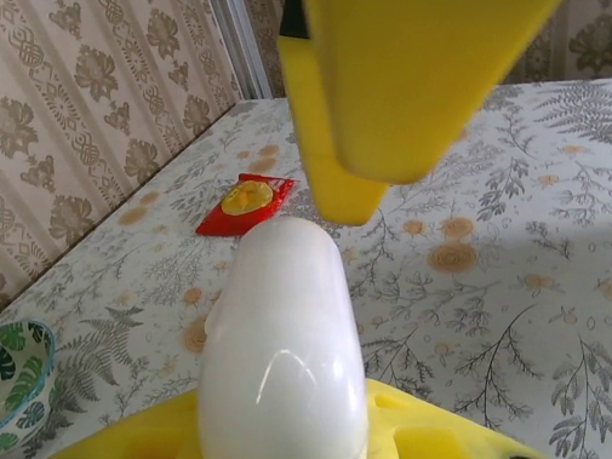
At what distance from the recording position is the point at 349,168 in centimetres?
7.9

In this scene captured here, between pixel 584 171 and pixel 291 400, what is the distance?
48.9cm

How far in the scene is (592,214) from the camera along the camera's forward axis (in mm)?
406

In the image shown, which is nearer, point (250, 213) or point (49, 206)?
point (250, 213)

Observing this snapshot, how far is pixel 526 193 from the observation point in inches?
17.72

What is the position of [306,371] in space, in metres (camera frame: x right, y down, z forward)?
(0.000, 0.015, 0.051)

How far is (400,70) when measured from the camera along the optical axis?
0.217ft

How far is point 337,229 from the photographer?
47.7 cm

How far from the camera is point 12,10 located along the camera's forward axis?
512mm

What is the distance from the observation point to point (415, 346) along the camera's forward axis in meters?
0.345

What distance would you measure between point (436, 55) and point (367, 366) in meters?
0.303

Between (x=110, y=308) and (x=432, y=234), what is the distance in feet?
1.056

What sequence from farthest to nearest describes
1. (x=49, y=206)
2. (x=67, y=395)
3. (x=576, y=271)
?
1. (x=49, y=206)
2. (x=67, y=395)
3. (x=576, y=271)

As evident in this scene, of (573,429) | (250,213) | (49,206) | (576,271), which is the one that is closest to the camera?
(573,429)

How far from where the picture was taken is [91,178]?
61.6 cm

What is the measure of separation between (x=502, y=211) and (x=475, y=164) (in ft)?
0.292

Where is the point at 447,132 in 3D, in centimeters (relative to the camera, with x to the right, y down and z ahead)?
(2.1, -1.5, 7.2)

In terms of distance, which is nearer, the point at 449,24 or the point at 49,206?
the point at 449,24

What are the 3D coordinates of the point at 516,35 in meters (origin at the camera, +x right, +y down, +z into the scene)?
(0.027, -0.025, 0.062)

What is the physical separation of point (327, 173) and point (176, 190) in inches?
20.66

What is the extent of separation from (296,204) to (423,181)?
0.458 ft

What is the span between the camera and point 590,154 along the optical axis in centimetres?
47.2
